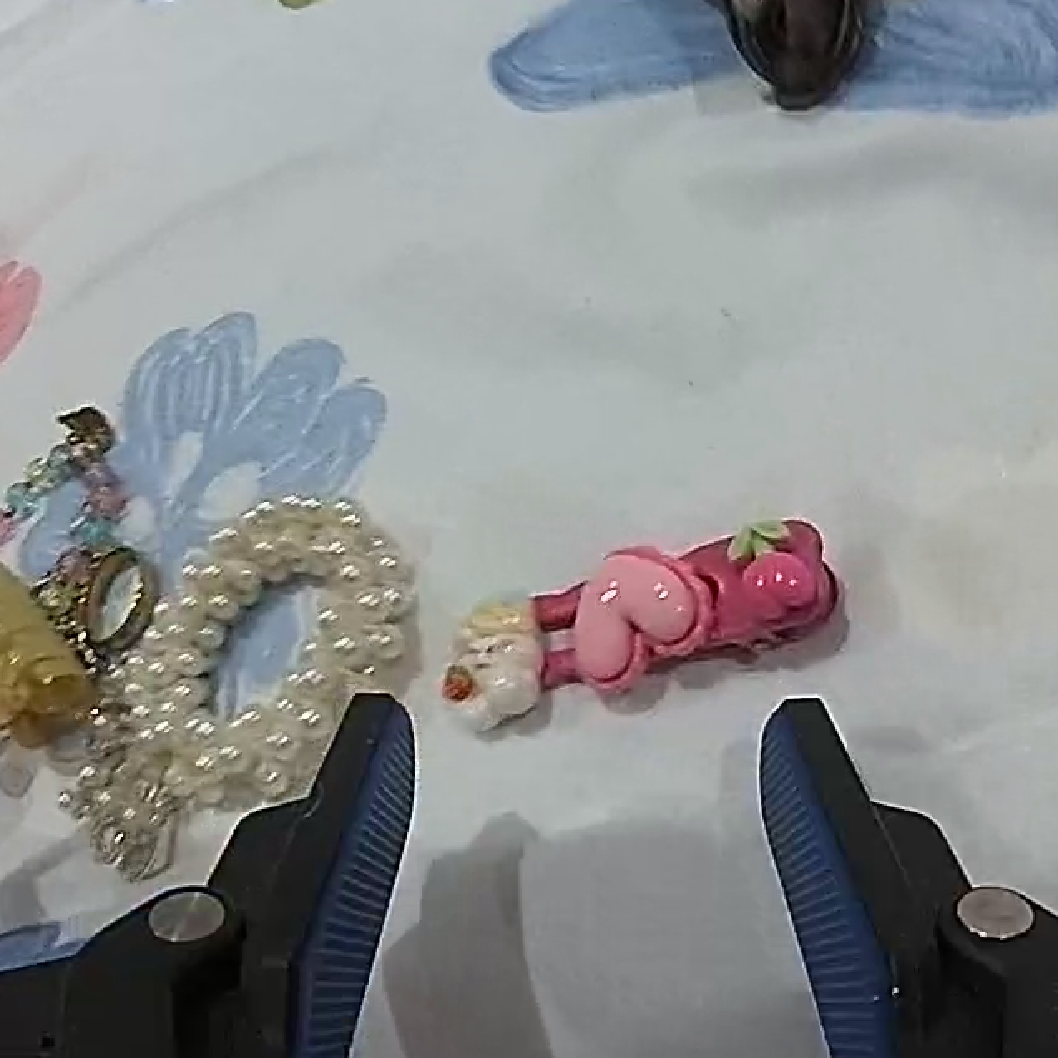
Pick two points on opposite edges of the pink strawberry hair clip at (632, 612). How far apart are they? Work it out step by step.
Real size ~ 1.7 cm
Edge pixels: (615, 552), (650, 672)
Size in the image = sqrt((650 - 615)**2 + (672 - 552)**2) = 125 px
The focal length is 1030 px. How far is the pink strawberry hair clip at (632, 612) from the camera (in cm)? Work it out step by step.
Depth = focal length * real size / size in the image = 1030 * 1.7 / 125 = 14.0 cm
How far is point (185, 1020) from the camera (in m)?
0.067
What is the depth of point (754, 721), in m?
0.132
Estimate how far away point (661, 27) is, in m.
0.221
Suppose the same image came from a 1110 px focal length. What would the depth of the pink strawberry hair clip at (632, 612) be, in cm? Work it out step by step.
Depth = focal length * real size / size in the image = 1110 * 1.7 / 125 = 15.1 cm
